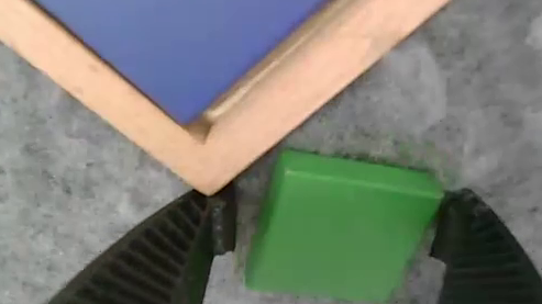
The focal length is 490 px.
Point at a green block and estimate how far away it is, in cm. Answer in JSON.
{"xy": [343, 222], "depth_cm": 10.7}
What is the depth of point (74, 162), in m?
0.11
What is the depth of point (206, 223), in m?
0.10
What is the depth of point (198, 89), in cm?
9.8
